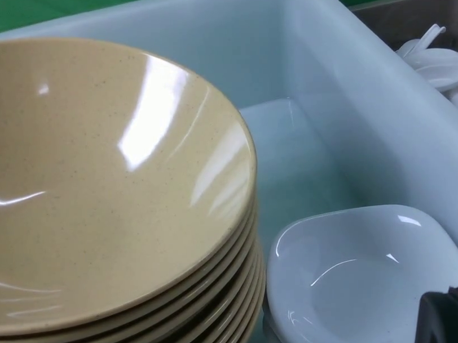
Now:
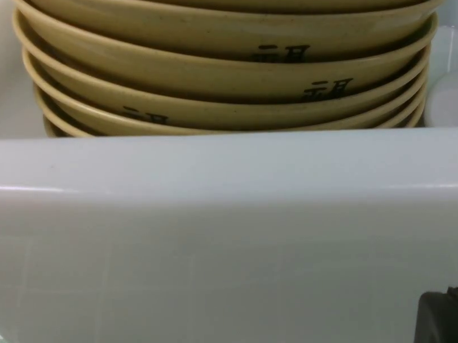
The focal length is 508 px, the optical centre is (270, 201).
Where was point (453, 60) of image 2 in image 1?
[294, 139]
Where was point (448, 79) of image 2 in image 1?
[281, 235]
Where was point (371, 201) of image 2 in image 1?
out of view
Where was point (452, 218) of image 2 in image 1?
out of view
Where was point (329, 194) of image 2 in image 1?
out of view
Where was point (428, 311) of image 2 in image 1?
on the gripper
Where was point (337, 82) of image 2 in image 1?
out of view
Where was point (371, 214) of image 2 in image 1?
out of view
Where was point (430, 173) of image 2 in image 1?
out of view
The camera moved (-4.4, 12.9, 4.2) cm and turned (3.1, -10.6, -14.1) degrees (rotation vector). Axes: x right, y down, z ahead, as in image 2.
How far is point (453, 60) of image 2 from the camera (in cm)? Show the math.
In image 1: (294, 139)
Lens distortion: small
With the camera's turn undone = (294, 139) rotated by (-3.1, 10.6, 14.1) degrees = (400, 185)
Shift in y = 185 − 60 = 125 px
Pixels from centre = 185 − 201 = -16 px
Depth = (focal length × move down − pixels from centre × move ahead) / shift = (508 × 12.9 − (-16) × 4.2) / 125 = (6553.2 − (-67.2)) / 125 = 6620.4 / 125 = 53.0 cm
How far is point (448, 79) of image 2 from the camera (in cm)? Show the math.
In image 1: (281, 235)
Lens distortion: small
With the camera's turn undone = (281, 235) rotated by (-3.1, 10.6, 14.1) degrees = (363, 277)
Shift in y = 277 − 79 = 198 px
Pixels from centre = 277 − 201 = 76 px
Depth = (focal length × move down − pixels from centre × move ahead) / shift = (508 × 12.9 − 76 × 4.2) / 198 = (6553.2 − 319.2) / 198 = 6234 / 198 = 31.5 cm
